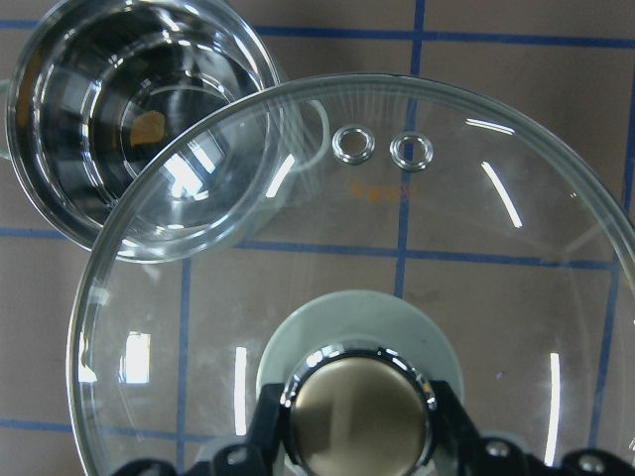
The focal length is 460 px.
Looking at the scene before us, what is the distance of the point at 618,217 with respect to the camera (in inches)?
8.12

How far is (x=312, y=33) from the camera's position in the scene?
49.9cm

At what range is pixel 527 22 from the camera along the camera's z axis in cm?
48.3

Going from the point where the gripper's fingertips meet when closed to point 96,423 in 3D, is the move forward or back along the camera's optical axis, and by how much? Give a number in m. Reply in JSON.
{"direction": "forward", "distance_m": 0.044}

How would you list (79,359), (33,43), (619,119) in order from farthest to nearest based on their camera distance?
(619,119)
(33,43)
(79,359)

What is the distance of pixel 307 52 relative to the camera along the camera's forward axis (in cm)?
50.1

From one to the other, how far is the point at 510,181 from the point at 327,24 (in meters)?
0.36

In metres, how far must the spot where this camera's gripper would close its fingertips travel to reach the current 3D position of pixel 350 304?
0.04

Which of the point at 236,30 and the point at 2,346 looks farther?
the point at 2,346

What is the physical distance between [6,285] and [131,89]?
28.7 centimetres

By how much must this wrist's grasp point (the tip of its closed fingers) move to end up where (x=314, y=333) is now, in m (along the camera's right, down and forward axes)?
(-0.014, -0.025, 0.004)

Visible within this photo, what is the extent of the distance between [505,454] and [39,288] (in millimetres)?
573

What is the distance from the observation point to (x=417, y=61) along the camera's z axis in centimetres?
49.4

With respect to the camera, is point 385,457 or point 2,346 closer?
point 385,457

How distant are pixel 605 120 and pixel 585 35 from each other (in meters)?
0.09

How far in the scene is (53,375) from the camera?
0.54 meters

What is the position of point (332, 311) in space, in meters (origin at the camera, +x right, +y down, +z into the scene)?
(0.003, 0.028, 0.164)

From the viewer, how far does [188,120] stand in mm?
477

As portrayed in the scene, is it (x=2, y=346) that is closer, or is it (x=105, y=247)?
(x=105, y=247)

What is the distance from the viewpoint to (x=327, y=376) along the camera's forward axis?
137mm

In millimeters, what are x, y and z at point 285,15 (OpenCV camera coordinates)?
(-42, -240, 500)

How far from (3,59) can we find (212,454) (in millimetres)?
596

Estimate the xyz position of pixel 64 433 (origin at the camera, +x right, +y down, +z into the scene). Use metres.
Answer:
(-0.311, 0.240, 0.549)

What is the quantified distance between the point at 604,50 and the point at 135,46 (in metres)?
0.48

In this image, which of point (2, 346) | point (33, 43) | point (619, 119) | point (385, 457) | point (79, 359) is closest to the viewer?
point (385, 457)

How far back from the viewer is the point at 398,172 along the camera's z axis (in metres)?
0.22

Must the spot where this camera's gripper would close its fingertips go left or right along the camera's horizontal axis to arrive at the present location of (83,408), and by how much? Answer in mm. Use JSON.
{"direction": "left", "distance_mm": 117}
